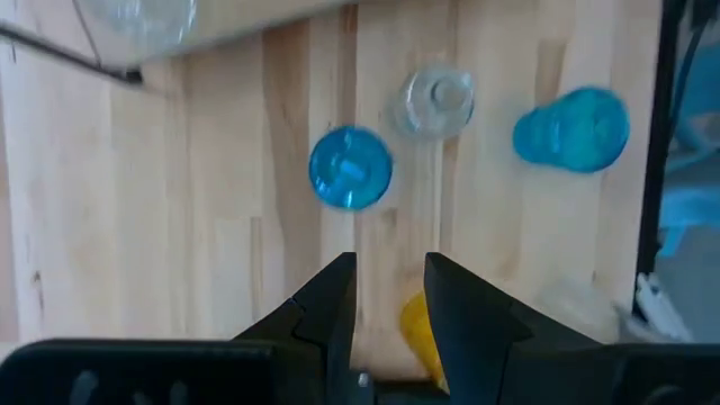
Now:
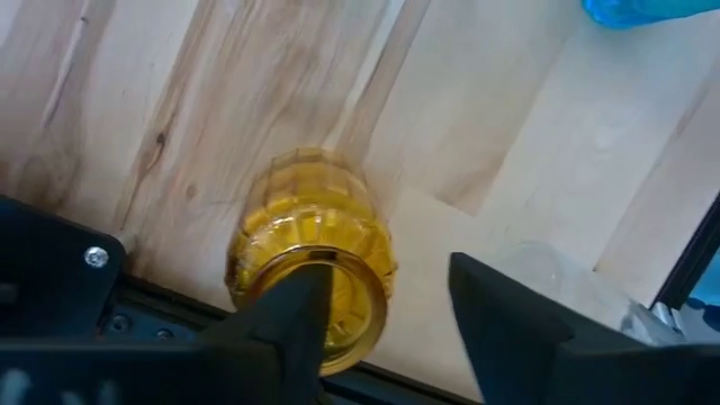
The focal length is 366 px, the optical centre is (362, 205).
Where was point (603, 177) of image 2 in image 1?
[572, 231]
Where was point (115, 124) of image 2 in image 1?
hidden
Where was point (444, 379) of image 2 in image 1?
hidden
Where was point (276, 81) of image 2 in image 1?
[399, 265]
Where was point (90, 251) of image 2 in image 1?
[360, 378]
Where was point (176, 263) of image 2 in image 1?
[386, 366]
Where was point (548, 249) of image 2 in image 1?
[561, 277]
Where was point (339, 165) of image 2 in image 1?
hidden
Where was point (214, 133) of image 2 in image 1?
[381, 300]
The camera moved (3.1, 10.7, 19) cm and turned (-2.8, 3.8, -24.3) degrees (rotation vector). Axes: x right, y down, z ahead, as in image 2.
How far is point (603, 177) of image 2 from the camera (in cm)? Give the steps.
Same point in image 1: (572, 231)
Lens distortion: small
Without the rotation = (572, 231) rotated by (2.8, -3.8, 24.3) degrees = (516, 289)
Shift in y = 289 - 177 = 112 px
Pixels from centre = 289 - 205 = 84 px
Depth = (focal length * move down - pixels from centre * move ahead) / shift = (366 * 10.7 - 84 * 19) / 112 = (3916.2 - 1596) / 112 = 2320.2 / 112 = 20.7 cm
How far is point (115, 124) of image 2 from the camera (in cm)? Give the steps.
Same point in image 1: hidden, so can't triangulate
Depth by eye ~ 17.3 cm
